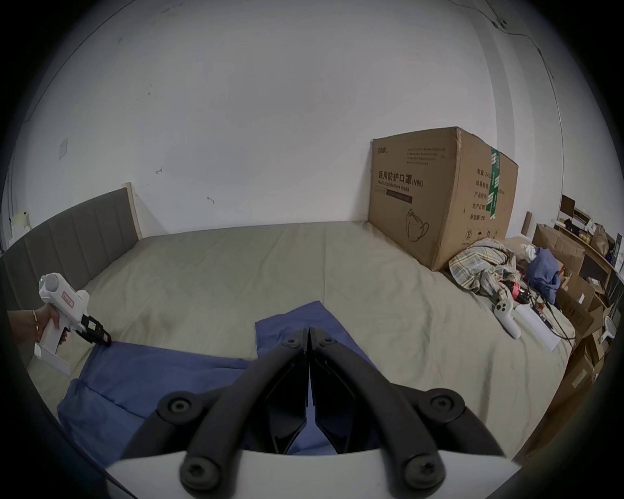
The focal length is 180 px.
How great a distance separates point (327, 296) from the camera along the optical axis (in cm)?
45.4

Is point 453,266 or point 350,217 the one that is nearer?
point 453,266

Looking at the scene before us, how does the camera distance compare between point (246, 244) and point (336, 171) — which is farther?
point (336, 171)

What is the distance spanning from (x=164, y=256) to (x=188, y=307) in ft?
1.44

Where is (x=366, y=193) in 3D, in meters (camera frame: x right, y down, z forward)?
(0.322, -0.336, 1.035)

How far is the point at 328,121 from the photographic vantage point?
828mm

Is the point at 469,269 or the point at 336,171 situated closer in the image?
the point at 469,269

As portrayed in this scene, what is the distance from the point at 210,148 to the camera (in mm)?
791

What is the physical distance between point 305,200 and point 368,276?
618 mm

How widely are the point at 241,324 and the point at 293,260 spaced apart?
0.996ft

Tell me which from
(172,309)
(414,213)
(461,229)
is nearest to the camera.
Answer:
(172,309)

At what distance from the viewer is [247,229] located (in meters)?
0.93

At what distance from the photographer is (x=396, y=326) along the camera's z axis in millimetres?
356

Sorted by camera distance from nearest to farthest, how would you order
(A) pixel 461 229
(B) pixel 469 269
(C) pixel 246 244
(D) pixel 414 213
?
(B) pixel 469 269, (A) pixel 461 229, (D) pixel 414 213, (C) pixel 246 244

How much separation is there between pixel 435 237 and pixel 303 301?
49.0cm

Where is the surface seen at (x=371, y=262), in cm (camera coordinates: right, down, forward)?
(20.6, 4.4, 61.5)

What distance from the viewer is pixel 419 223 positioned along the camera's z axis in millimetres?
630

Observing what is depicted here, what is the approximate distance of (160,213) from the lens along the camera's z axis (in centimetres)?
87.5

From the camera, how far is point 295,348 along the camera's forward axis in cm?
8.1

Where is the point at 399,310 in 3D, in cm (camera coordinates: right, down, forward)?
(21.1, 14.5, 39.9)

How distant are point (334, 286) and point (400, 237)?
45.0 centimetres

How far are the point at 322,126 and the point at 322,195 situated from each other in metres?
0.39

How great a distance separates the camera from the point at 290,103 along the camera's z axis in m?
0.76
